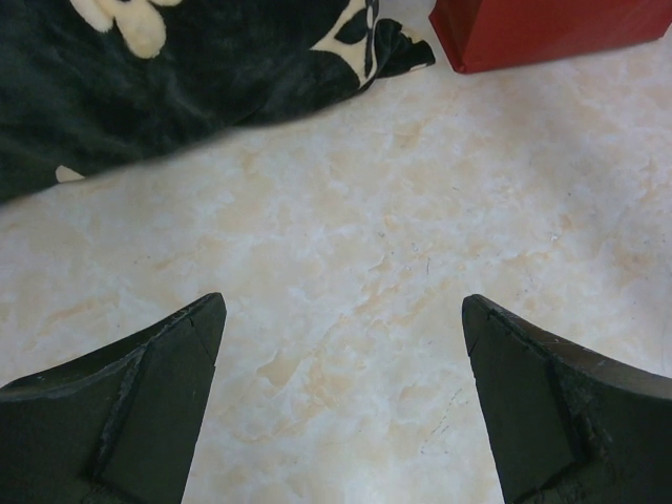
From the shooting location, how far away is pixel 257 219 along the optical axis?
0.46m

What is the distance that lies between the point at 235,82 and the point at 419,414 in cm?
37.8

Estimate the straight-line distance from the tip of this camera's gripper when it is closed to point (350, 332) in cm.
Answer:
26.5

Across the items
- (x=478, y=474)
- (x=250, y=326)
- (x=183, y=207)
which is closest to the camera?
(x=478, y=474)

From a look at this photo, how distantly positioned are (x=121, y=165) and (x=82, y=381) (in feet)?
1.57

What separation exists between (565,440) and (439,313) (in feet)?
1.11

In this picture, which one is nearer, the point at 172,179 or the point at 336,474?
the point at 336,474

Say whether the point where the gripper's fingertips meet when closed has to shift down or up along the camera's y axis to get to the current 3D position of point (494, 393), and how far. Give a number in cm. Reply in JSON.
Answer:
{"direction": "down", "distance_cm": 2.2}

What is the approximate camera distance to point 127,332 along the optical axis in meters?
0.41

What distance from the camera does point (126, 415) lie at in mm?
84

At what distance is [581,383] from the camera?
0.08 metres

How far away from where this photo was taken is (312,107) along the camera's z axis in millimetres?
493

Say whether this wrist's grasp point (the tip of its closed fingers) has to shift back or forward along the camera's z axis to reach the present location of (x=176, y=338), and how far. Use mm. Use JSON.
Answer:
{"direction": "back", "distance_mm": 41}

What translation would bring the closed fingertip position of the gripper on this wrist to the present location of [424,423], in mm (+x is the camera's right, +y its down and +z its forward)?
(75, 137, 224)

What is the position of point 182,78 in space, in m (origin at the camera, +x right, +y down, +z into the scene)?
(-0.154, -0.169, 0.394)

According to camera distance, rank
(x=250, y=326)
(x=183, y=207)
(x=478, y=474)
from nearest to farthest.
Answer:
1. (x=478, y=474)
2. (x=250, y=326)
3. (x=183, y=207)

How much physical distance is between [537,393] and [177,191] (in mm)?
456

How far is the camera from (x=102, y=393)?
76mm

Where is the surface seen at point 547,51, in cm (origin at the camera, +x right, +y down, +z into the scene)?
(27.1, -26.4, 53.4)

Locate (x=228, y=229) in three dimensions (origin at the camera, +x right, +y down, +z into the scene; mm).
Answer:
(-125, -26, 452)

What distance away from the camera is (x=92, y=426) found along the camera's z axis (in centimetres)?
7.3

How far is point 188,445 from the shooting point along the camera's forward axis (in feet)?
0.38

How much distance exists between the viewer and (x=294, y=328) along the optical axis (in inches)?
16.08

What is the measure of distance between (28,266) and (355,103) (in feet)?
1.37

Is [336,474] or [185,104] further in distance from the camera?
[185,104]

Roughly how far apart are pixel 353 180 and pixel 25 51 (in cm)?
32.0

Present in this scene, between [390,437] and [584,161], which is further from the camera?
[584,161]
